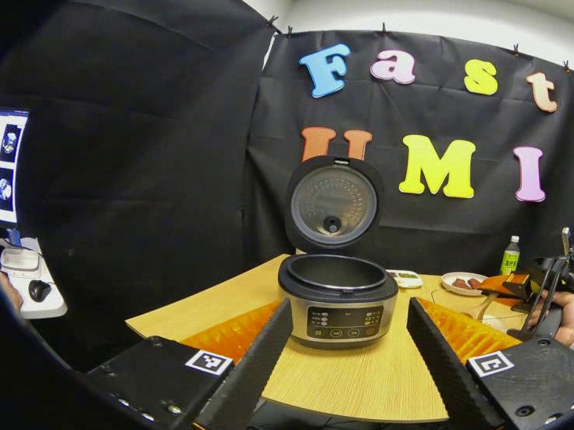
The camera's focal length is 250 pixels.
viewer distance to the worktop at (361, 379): 11.7 inches
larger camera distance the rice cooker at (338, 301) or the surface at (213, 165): the surface at (213, 165)
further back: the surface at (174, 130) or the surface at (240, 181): the surface at (240, 181)
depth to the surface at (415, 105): 34.6 inches
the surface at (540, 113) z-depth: 23.2 inches
